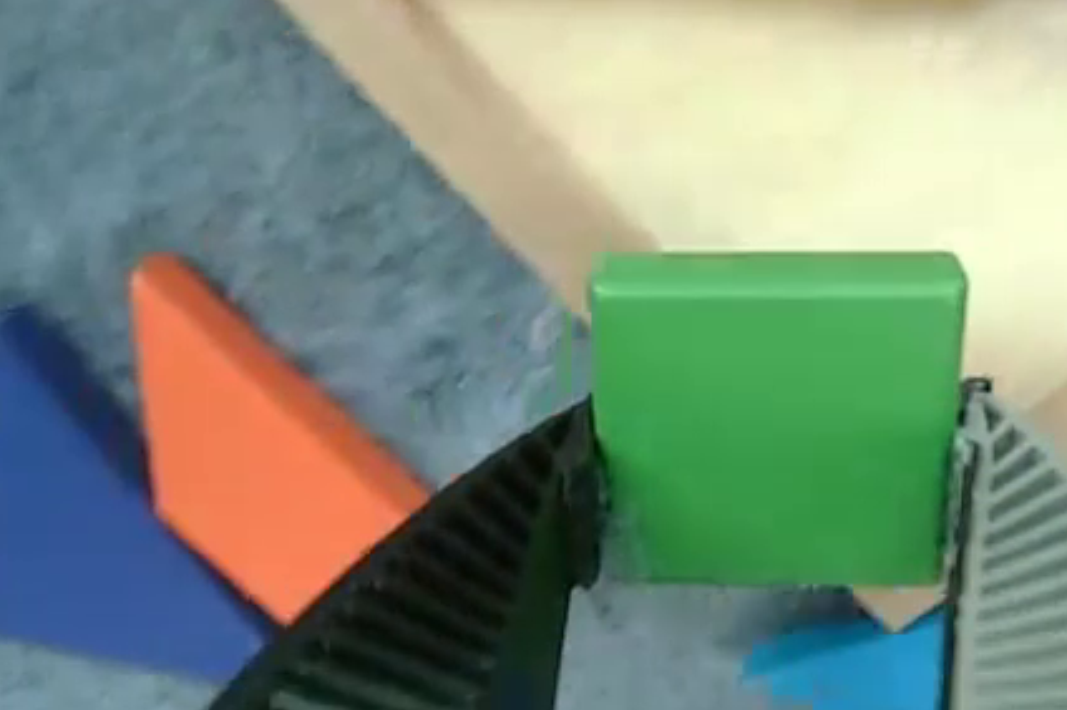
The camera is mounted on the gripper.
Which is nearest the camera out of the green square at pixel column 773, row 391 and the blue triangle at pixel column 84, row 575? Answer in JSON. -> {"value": "green square"}
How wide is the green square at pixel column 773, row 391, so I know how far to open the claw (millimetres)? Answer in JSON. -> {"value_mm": 36}
